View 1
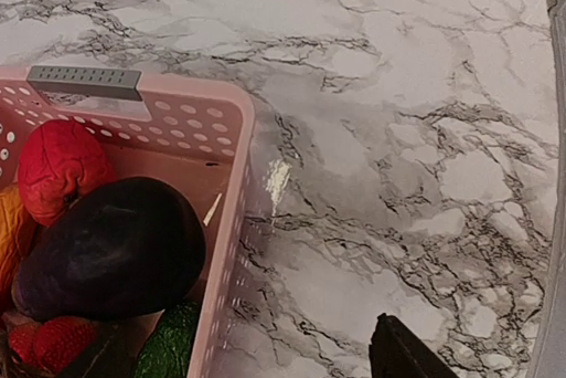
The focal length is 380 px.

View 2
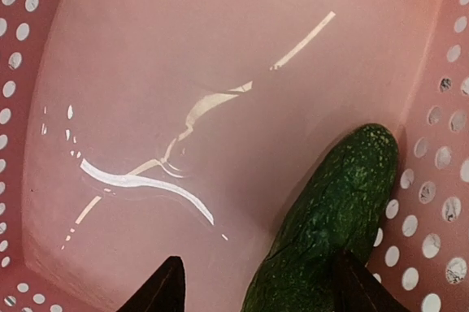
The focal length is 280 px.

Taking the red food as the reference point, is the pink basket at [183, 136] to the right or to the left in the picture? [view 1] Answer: Right.
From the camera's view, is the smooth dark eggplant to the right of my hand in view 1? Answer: No.
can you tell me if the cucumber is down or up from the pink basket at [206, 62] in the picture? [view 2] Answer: Down.
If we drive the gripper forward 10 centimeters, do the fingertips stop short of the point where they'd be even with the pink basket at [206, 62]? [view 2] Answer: No.
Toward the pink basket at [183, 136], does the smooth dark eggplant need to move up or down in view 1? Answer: Up.
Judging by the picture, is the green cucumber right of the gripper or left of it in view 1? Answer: Left.
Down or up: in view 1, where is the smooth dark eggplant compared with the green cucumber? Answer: Up.
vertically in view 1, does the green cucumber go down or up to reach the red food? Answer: Up.
